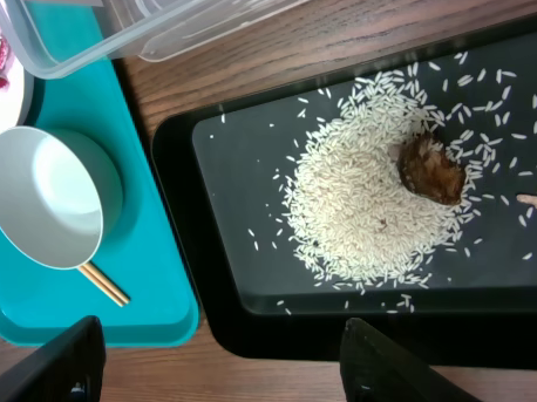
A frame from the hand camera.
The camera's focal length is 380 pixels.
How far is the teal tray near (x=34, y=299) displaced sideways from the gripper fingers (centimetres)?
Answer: 21.1 cm left.
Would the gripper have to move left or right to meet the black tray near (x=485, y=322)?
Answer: Right.
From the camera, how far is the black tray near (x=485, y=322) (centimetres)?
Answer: 24.5 cm.
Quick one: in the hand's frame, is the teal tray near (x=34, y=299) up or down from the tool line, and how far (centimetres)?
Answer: 20.9 cm down.
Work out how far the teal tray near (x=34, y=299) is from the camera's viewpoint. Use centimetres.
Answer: 42.6 cm.
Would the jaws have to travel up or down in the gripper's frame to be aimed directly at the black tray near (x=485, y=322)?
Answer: Down.
